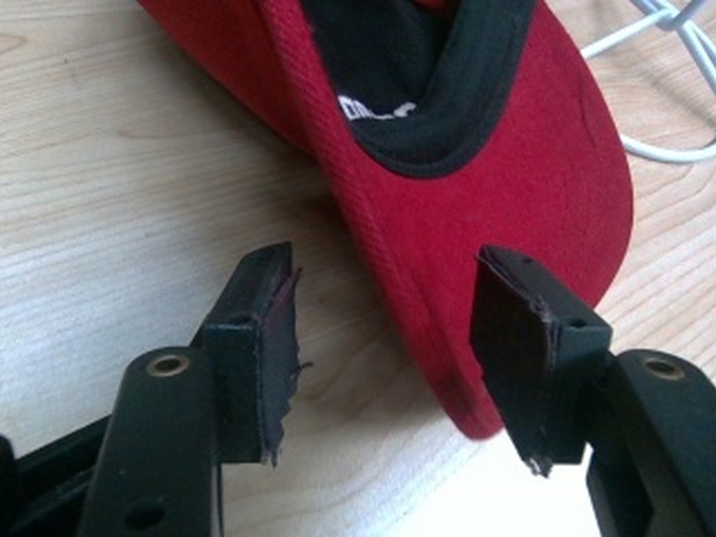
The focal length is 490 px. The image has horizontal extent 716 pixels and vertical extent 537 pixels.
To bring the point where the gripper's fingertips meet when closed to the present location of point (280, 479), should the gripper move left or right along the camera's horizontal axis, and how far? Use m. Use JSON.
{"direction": "left", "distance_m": 0.027}

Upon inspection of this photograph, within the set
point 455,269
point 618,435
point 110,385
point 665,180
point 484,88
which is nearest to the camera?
point 618,435

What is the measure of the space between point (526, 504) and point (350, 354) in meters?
0.071

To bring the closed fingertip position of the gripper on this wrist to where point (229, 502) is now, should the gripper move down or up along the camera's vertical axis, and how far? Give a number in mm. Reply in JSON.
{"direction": "down", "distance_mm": 55}

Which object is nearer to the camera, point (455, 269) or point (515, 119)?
point (455, 269)

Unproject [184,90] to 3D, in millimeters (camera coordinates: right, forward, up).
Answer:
(-65, 178, 66)

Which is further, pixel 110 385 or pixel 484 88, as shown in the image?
pixel 484 88

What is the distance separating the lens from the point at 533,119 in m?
0.190

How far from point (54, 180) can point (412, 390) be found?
13.2 centimetres

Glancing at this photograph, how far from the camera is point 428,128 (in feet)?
0.564

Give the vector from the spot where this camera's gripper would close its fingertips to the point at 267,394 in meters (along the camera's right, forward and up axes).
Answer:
(-0.020, -0.034, -0.013)

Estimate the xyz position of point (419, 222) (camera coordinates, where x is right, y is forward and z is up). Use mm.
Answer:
(20, 159, 15)

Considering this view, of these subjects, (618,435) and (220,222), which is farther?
(220,222)

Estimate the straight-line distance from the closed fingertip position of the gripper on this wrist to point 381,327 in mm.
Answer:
49

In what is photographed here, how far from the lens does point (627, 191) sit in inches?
7.72

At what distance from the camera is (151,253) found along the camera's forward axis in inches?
5.86

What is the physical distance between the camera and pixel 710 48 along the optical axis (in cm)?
28.3

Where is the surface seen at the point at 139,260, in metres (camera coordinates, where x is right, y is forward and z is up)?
(-0.067, 0.147, 0.002)

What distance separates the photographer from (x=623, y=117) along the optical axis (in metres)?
0.244

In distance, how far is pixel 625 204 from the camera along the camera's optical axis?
0.195m

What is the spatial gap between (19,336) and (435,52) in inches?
6.55

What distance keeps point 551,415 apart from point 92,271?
129mm

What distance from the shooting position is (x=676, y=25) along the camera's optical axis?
27.3 cm

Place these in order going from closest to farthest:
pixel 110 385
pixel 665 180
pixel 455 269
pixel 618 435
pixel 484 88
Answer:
pixel 618 435
pixel 110 385
pixel 455 269
pixel 484 88
pixel 665 180

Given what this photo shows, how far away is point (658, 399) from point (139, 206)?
14.7 cm

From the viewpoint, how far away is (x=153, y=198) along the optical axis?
15.7 cm

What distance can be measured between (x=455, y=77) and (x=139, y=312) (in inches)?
5.29
